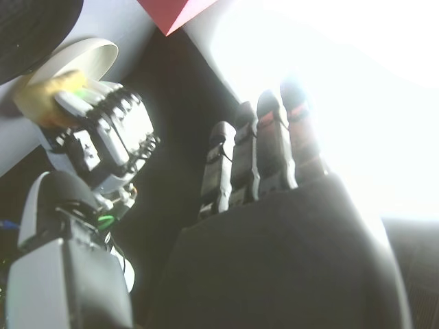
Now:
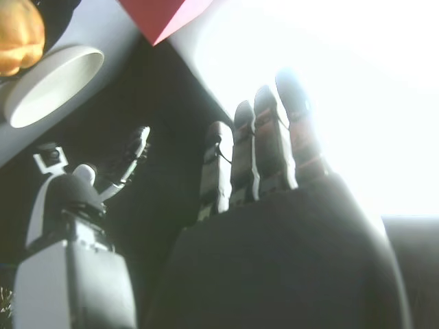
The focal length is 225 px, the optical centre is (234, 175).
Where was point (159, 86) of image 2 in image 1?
[174, 79]
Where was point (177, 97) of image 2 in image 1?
[192, 90]
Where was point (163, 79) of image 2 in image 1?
[178, 72]
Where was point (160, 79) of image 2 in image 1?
[176, 71]
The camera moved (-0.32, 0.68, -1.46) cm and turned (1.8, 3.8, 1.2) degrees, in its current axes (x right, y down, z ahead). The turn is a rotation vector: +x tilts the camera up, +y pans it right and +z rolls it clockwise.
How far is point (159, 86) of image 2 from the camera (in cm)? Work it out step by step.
In image 1: (174, 79)
Lens distortion: small
Corrected for the turn = (174, 79) rotated by (-1.8, -3.8, -1.2) degrees = (157, 87)
Shift in x = 157 - 159 = -2 px, too small to triangulate
Depth by eye ~ 77.0 cm
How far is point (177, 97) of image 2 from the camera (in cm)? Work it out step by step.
In image 1: (192, 90)
Lens distortion: small
Corrected for the turn = (192, 90) rotated by (-1.8, -3.8, -1.2) degrees = (175, 98)
Shift in x = 175 - 177 = -2 px, too small to triangulate
Depth by eye ~ 77.7 cm
